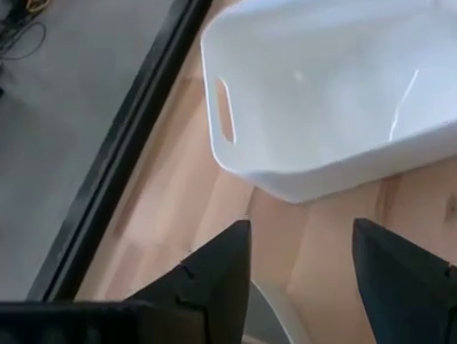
Query: distance left right from fingers to the white bin located at 379,73?
Result: Compared with the fingertips, the white bin located at 379,73 sits off to the side by 7.7 cm to the right.
Query: How far forward along the tool axis does the white bin located at 379,73 sit relative to the gripper's fingertips?
Result: The along-axis distance from the fingertips to the white bin located at 379,73 works out to 20.5 cm.
